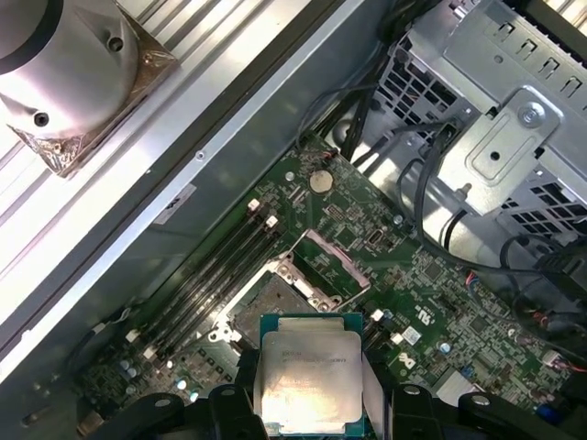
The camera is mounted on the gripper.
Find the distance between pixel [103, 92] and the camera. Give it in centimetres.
31.8 cm
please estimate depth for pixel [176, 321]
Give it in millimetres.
309 mm
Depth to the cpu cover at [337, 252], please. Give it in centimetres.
26.6 cm
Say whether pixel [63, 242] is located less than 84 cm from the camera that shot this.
Yes
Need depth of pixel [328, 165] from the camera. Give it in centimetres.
31.9 cm
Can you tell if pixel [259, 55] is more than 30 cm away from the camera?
No
